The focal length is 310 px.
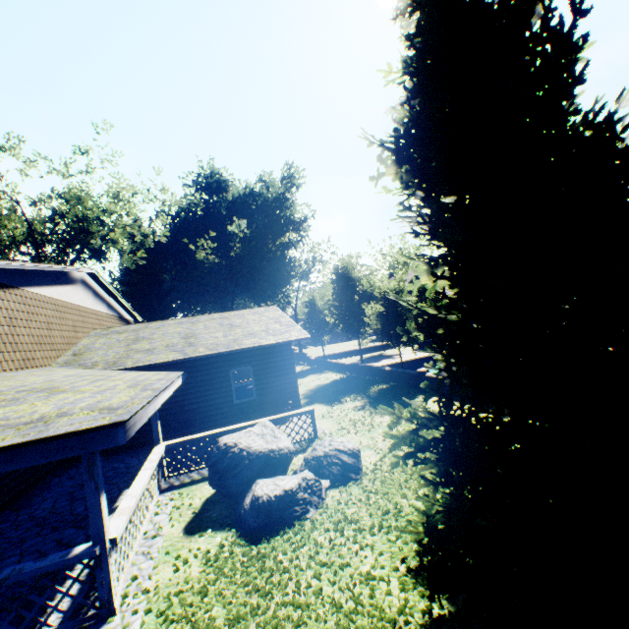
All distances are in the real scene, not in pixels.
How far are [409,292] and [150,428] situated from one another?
4642 centimetres

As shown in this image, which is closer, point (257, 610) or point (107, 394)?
point (257, 610)

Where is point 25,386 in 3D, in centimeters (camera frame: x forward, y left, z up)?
(729, 671, -168)

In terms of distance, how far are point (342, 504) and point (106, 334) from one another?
15.8 meters

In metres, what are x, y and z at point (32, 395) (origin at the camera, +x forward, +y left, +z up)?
(6.18, 5.53, -1.59)

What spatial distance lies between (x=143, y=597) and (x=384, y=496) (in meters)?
4.57

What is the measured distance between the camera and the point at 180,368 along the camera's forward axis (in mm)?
14031

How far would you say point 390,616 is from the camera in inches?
159

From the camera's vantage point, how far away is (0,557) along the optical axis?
6.83 m

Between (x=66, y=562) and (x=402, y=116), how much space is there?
8.29 metres

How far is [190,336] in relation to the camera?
50.9 ft

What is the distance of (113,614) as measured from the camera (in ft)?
15.6

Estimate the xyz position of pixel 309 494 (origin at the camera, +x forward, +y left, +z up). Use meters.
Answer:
(6.78, 0.12, -3.89)

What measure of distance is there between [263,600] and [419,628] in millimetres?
2181

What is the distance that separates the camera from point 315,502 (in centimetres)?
677

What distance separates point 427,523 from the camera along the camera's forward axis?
4.22m

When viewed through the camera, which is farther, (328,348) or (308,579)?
(328,348)

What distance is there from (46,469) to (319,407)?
1082cm

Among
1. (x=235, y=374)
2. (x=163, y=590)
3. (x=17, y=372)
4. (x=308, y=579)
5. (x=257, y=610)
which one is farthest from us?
(x=235, y=374)

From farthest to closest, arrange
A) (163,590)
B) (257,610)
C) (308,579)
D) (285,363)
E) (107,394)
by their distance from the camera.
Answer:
(285,363) → (107,394) → (163,590) → (308,579) → (257,610)

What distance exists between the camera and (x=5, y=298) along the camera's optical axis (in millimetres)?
10609

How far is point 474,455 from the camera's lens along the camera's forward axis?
3.78 meters

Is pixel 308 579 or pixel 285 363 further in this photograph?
pixel 285 363
